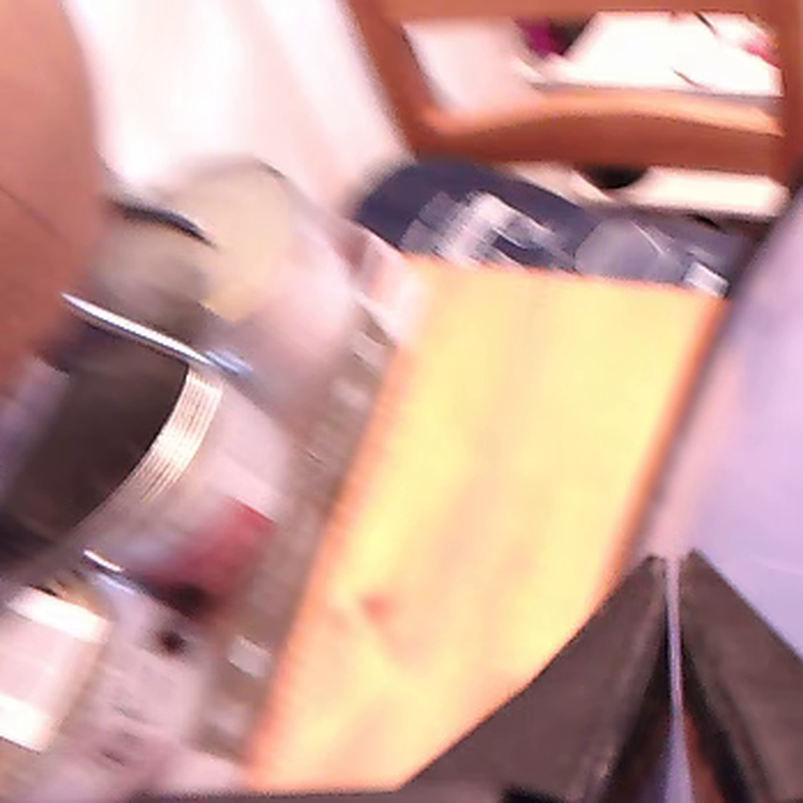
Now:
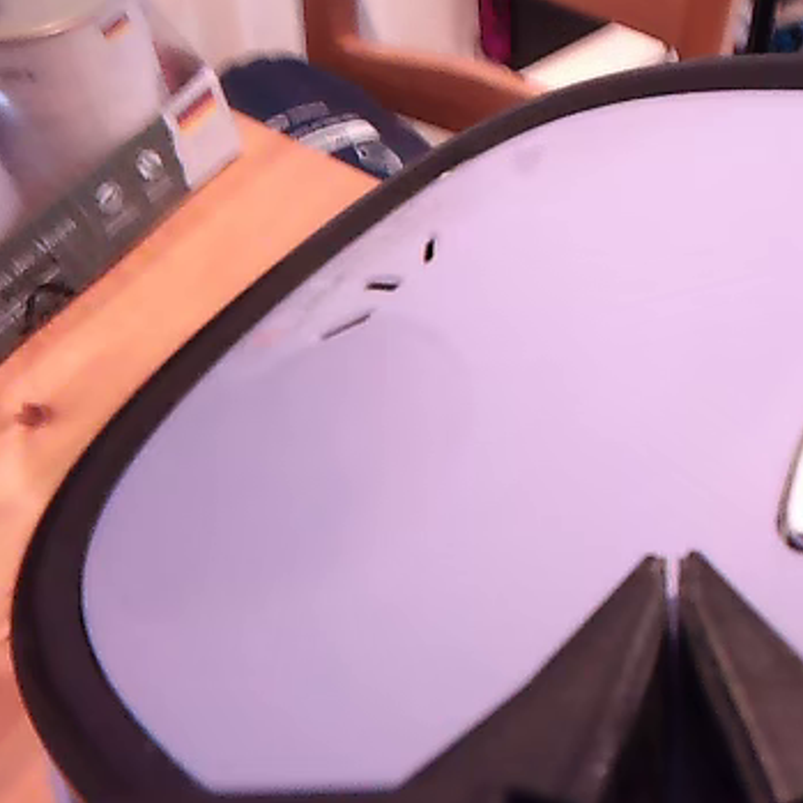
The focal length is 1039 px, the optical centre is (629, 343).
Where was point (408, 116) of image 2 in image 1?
[508, 161]
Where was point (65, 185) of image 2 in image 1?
[311, 399]
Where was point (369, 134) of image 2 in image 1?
[498, 208]
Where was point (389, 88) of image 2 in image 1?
[490, 148]
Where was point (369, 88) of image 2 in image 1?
[471, 154]
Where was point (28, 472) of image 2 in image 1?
[393, 660]
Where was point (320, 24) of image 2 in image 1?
[407, 114]
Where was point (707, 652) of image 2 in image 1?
on the gripper
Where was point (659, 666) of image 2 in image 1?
on the gripper
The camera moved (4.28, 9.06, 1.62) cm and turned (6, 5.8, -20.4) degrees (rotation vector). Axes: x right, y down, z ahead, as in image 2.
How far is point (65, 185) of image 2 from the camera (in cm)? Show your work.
Match in image 1: (311, 399)
Lens distortion: small
Corrected for the turn = (311, 399) rotated by (-6, -5.8, 20.4) degrees = (173, 372)
Shift in y = 372 - 185 = 187 px
Pixels from centre = 372 - 343 = 29 px
Depth = (focal length * move down - pixels from centre * move ahead) / shift = (1039 * 9.06 - 29 * 1.62) / 187 = (9413.34 - 46.98) / 187 = 9366.36 / 187 = 50.1 cm
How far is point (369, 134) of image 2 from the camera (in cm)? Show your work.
Match in image 1: (498, 208)
Lens distortion: small
Corrected for the turn = (498, 208) rotated by (-6, -5.8, 20.4) degrees = (430, 258)
Shift in y = 258 - 134 = 124 px
Pixels from centre = 258 - 343 = -85 px
Depth = (focal length * move down - pixels from centre * move ahead) / shift = (1039 * 9.06 - (-85) * 1.62) / 124 = (9413.34 - (-137.7)) / 124 = 9551.04 / 124 = 77.0 cm
